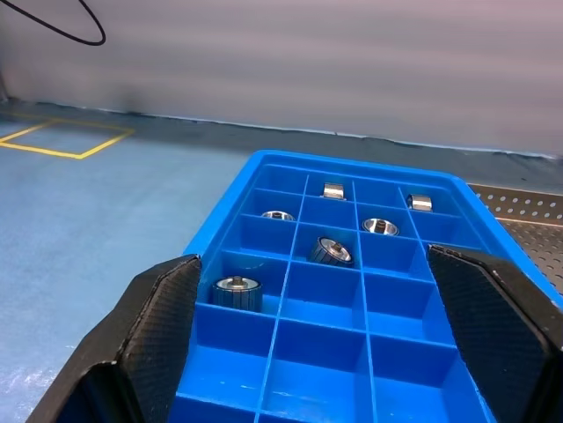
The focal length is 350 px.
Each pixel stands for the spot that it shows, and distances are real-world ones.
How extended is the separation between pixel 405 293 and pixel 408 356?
5.7 centimetres

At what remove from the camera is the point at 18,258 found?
293 mm

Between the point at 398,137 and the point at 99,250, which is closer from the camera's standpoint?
the point at 99,250

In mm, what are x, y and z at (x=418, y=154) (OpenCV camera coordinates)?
(265, -118, 675)

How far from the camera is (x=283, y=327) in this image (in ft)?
0.664

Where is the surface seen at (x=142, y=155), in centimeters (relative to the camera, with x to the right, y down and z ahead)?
(-20.9, -9.0, 52.3)

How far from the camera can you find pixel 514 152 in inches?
28.57

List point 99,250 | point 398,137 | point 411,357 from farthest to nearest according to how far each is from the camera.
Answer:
point 398,137, point 99,250, point 411,357

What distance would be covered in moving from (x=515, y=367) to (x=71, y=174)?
49.7 centimetres

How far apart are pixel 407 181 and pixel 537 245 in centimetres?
18.8

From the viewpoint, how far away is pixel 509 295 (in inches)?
2.76

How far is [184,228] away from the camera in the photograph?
35.9 centimetres

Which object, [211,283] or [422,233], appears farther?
[422,233]

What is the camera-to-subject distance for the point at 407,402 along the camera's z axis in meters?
0.202

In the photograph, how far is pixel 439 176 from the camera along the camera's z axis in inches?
14.79

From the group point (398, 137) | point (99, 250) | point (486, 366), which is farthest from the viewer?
point (398, 137)

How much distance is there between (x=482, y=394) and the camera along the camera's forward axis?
3.09 inches

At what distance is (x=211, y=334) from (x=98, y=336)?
158 millimetres

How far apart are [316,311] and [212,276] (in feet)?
0.264

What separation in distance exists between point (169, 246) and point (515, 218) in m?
0.447

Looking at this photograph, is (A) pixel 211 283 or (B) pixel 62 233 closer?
(A) pixel 211 283

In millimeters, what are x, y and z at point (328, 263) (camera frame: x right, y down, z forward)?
(37, 39, 280)

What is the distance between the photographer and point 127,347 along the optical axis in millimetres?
62
